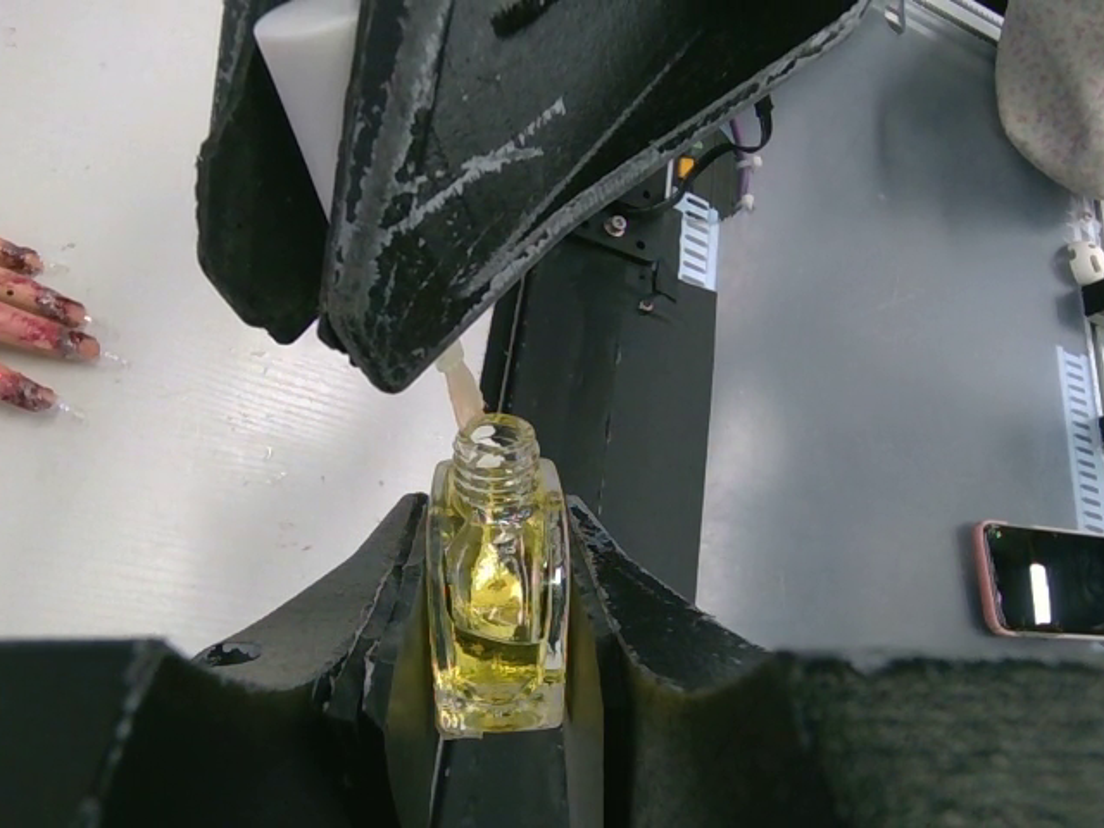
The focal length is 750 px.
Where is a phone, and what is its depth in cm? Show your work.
Position in the image: (1054, 570)
Endpoints: (1056, 637), (1060, 530)
Size in pixels = sqrt((1060 - 1056)^2 + (637 - 530)^2) = 107 px
Physical size ≈ 8.0 cm
Distance = focal length * physical size / size in pixels = 750 * 8.0 / 107 = 56.1 cm
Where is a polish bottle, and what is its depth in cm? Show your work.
Position in the image: (495, 513)
Endpoints: (497, 414), (497, 732)
Size in pixels = 732 - 414 = 318 px
Physical size ≈ 5.0 cm
Distance = focal length * physical size / size in pixels = 750 * 5.0 / 318 = 11.8 cm
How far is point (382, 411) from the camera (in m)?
0.39
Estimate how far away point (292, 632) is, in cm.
8.1
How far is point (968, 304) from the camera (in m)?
0.60
